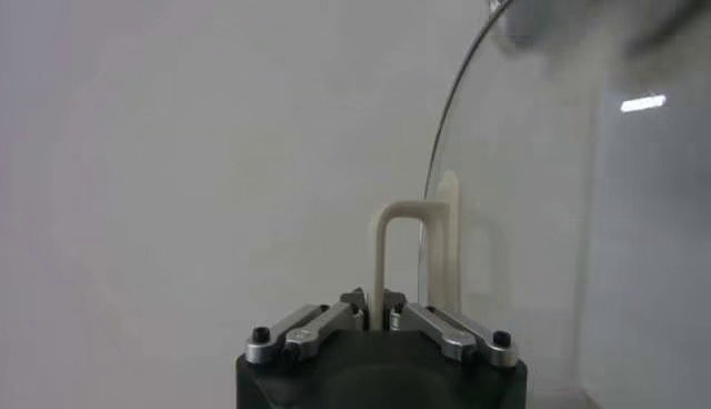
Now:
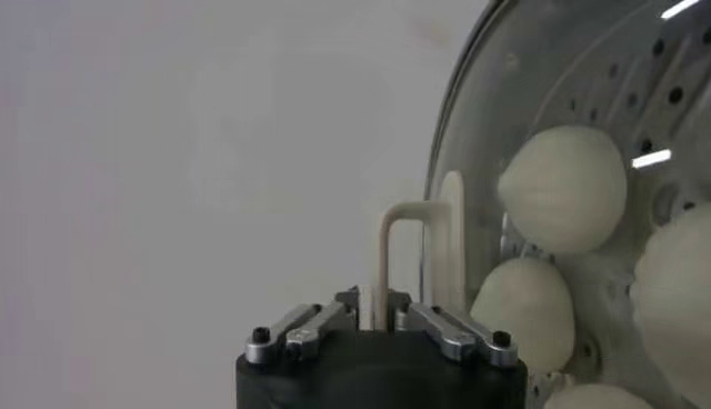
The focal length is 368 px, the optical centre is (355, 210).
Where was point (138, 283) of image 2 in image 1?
[252, 35]
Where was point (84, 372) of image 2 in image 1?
[219, 102]
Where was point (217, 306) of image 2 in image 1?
[315, 51]
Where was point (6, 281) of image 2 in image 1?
[155, 35]
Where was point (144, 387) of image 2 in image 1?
[263, 113]
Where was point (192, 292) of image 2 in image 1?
[295, 41]
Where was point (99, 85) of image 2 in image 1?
out of view
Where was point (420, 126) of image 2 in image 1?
out of view
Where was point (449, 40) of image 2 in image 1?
out of view
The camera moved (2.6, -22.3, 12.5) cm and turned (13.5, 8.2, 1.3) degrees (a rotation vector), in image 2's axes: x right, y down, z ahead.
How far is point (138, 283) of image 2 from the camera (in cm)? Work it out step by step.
Same point in image 1: (252, 35)
Lens distortion: small
Corrected for the turn = (252, 35) rotated by (-13.5, -8.2, -1.3) degrees = (200, 129)
Disparity in y = 129 - 283 = -154 px
Pixels from centre = 129 - 210 = -81 px
Depth = (focal length * move down - pixels from centre * move ahead) / disparity = (368 * (-22.3) - (-81) * 12.5) / (-154) = (-8206.4 - (-1012.5)) / (-154) = -7193.9 / (-154) = 46.7 cm
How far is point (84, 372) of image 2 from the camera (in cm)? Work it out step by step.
Same point in image 1: (219, 102)
Lens distortion: small
Corrected for the turn = (219, 102) rotated by (-13.5, -8.2, -1.3) degrees = (161, 192)
Disparity in y = 192 - 372 = -180 px
Pixels from centre = 192 - 210 = -18 px
Depth = (focal length * move down - pixels from centre * move ahead) / disparity = (368 * (-22.3) - (-18) * 12.5) / (-180) = (-8206.4 - (-225)) / (-180) = -7981.4 / (-180) = 44.3 cm
